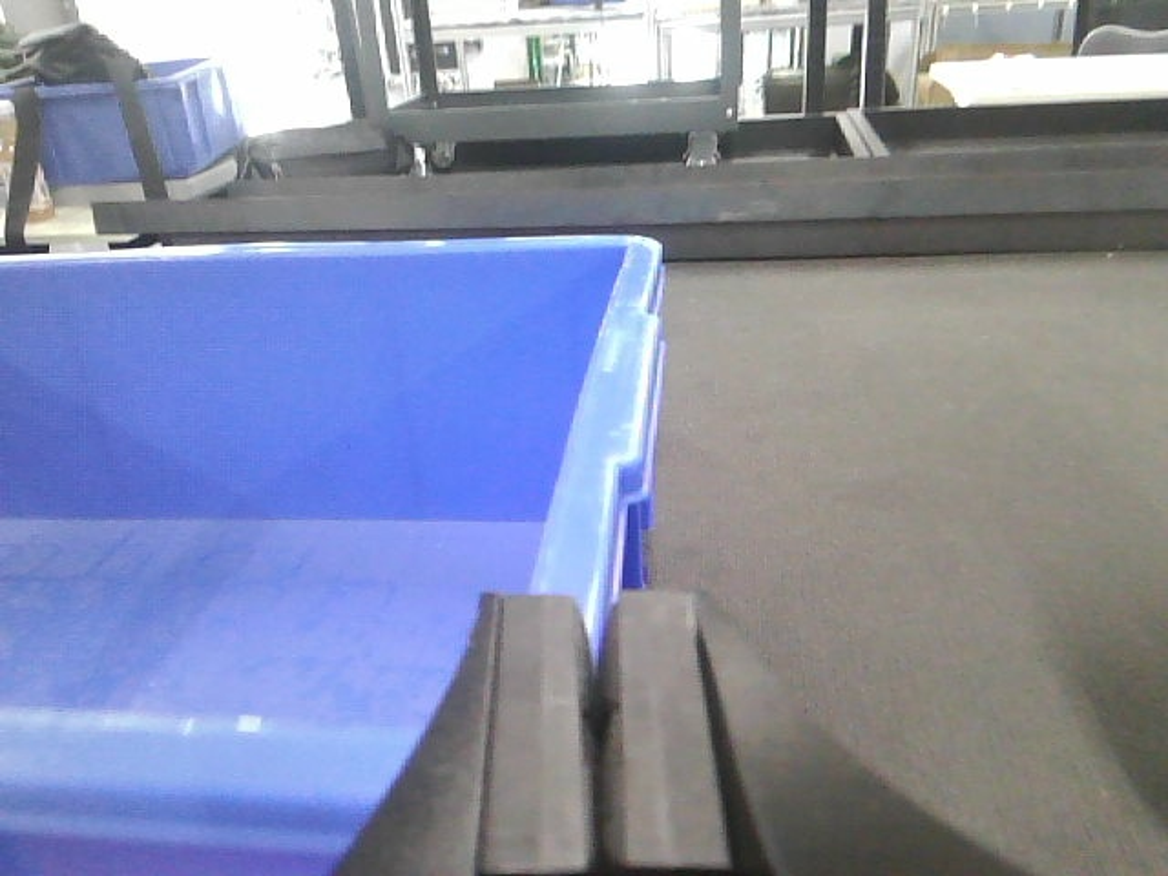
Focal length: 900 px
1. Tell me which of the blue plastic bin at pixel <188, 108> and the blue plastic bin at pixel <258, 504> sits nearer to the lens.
The blue plastic bin at pixel <258, 504>.
